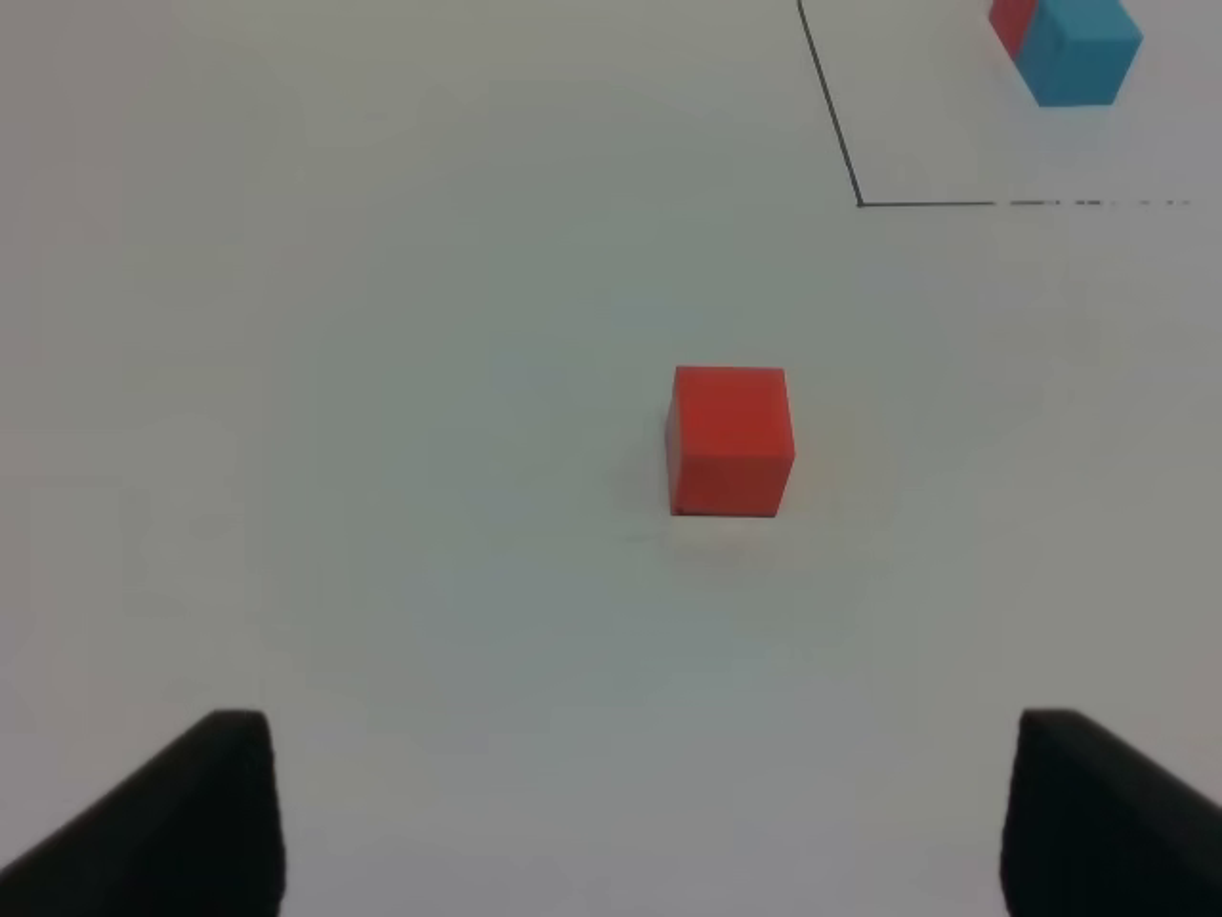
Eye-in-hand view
To grasp the red cube at [730, 440], the gripper must open about 1.7 in.
